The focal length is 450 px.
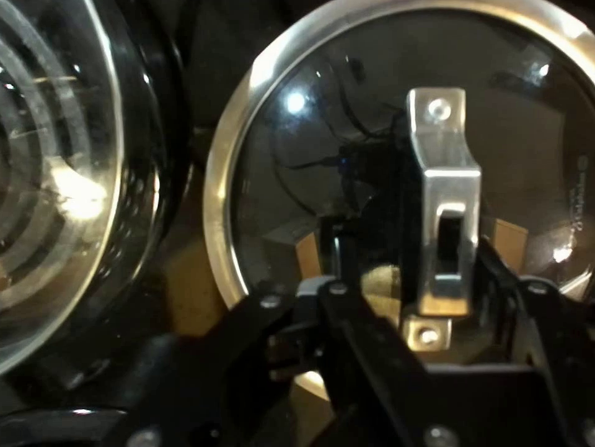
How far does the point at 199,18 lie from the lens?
0.188 m

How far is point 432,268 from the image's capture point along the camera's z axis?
0.479ft

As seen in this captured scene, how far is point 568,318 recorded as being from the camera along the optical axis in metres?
0.104

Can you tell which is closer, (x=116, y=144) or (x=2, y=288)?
(x=116, y=144)

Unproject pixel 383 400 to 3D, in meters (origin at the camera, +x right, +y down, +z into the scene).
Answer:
(0.015, 0.030, 0.076)

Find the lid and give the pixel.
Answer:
[509,136]

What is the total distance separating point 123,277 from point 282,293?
88mm

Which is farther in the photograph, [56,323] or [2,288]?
[2,288]

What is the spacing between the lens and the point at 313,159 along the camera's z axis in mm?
184

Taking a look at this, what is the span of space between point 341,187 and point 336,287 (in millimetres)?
69

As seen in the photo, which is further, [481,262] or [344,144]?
[344,144]

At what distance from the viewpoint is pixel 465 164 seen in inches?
5.49

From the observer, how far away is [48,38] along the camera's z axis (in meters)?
0.171

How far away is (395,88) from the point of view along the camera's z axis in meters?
0.175

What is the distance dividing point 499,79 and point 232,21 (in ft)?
0.358

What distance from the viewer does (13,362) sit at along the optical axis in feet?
0.561

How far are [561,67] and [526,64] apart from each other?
0.014m

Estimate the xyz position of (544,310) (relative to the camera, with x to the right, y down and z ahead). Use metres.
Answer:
(0.061, 0.021, 0.109)
